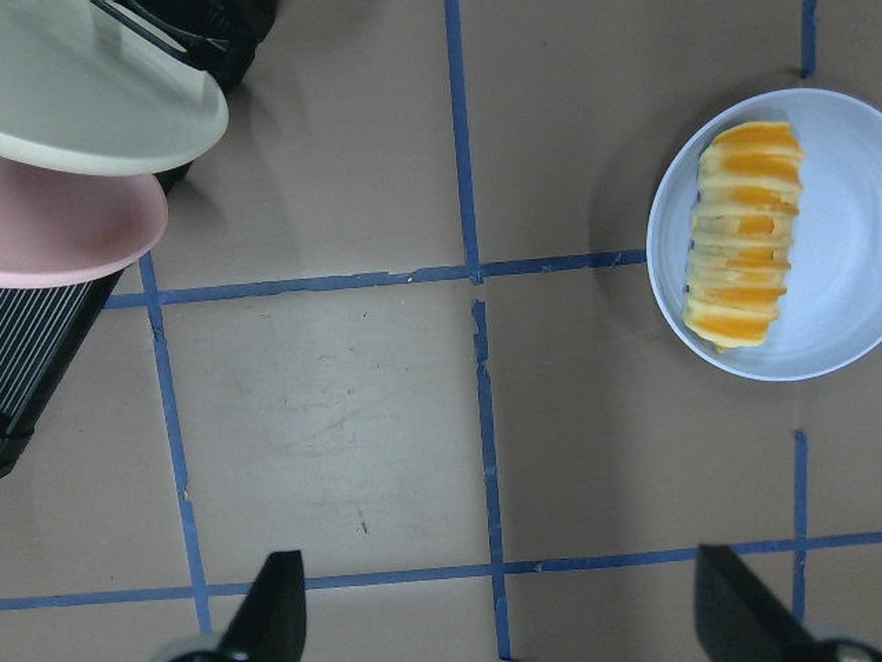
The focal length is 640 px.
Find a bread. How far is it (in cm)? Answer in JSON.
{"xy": [746, 210], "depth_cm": 41.8}
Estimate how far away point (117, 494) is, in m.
0.505
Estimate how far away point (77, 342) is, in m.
0.477
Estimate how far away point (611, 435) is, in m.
0.495
